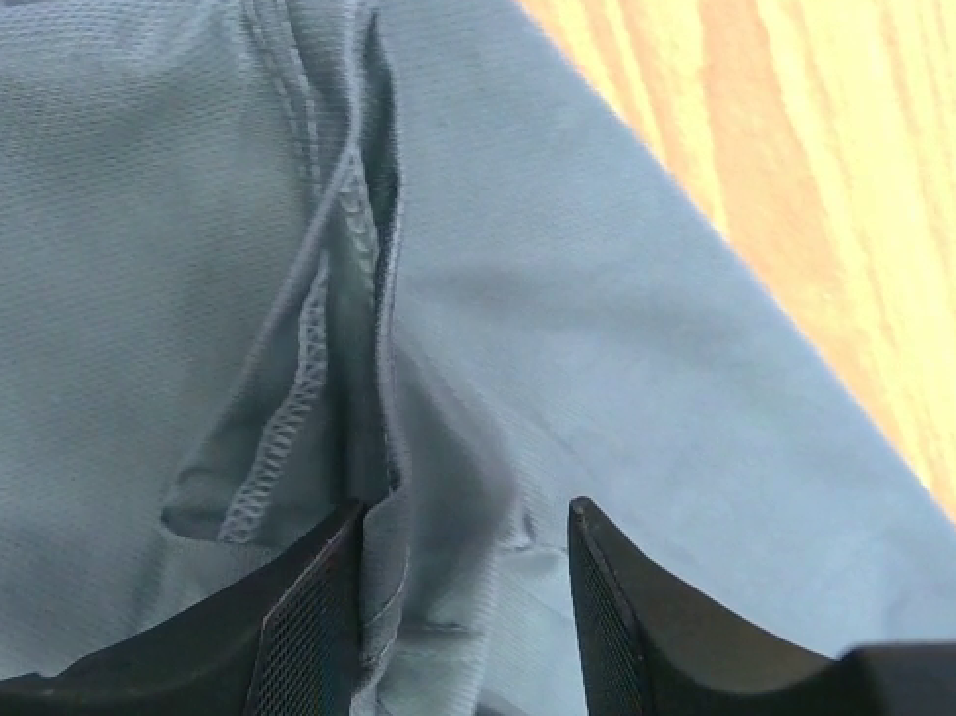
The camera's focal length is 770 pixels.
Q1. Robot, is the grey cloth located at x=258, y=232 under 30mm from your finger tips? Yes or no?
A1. no

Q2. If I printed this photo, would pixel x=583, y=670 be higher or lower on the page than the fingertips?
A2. lower

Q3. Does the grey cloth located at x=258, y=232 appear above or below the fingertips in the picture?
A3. above

